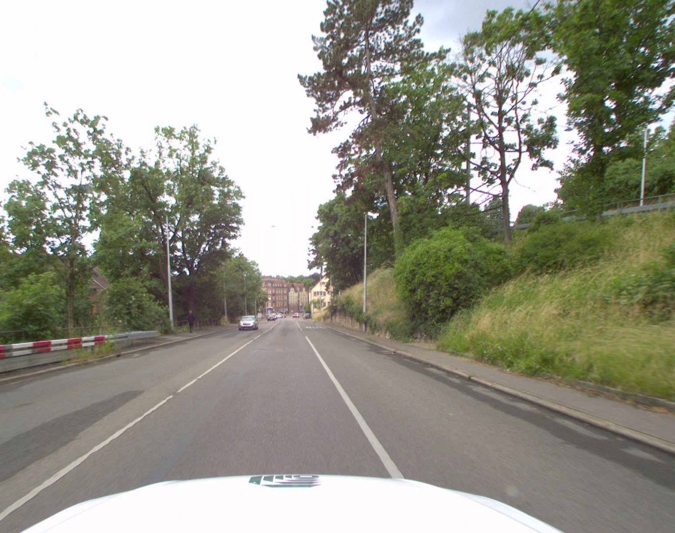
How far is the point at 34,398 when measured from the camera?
7.06 m

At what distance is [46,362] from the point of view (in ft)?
38.0

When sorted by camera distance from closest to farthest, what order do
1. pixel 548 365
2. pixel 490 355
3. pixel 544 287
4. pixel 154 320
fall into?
pixel 548 365 < pixel 490 355 < pixel 544 287 < pixel 154 320

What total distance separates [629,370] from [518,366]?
3.01 meters

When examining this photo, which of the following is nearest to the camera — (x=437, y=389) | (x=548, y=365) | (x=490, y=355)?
(x=437, y=389)

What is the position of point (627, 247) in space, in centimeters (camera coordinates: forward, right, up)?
(1911, 1139, 63)

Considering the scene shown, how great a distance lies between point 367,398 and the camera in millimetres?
7472

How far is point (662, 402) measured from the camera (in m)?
6.97

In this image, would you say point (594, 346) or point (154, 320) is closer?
point (594, 346)

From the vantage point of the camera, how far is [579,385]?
8.71 meters

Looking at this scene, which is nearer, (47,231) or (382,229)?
(47,231)

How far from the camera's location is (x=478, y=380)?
9975mm

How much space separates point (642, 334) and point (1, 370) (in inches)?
549

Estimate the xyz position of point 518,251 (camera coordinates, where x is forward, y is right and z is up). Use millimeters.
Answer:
(21209, 8106, 592)

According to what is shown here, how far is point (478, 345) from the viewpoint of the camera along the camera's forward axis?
1303cm

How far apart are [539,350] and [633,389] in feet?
8.31

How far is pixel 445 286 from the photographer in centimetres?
1894

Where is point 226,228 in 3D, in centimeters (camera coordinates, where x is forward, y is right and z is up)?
(4144, -1101, 365)

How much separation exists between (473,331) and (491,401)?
6.09 metres

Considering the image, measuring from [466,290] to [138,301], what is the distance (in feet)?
57.6

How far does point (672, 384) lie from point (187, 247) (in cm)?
3951

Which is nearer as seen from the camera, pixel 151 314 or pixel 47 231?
pixel 47 231

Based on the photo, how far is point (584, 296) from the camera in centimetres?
1590
